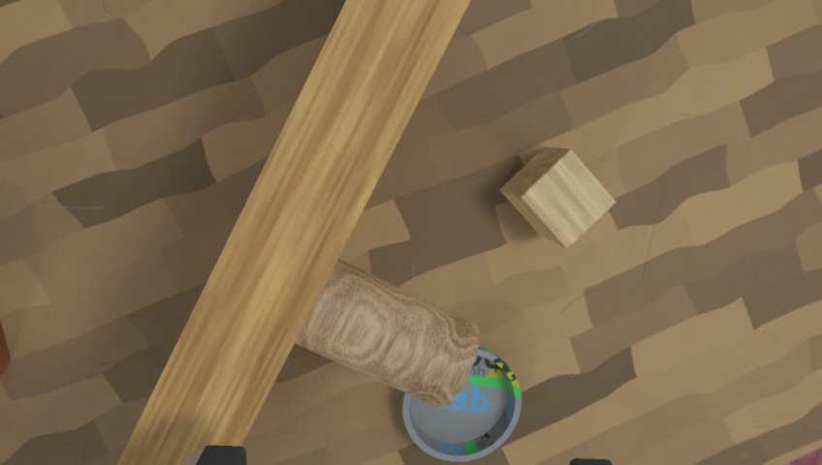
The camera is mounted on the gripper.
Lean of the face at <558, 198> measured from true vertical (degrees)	90
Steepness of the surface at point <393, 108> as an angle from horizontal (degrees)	0
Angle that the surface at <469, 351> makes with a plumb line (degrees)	53
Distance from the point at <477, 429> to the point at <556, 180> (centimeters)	12
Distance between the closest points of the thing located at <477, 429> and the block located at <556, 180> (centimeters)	5
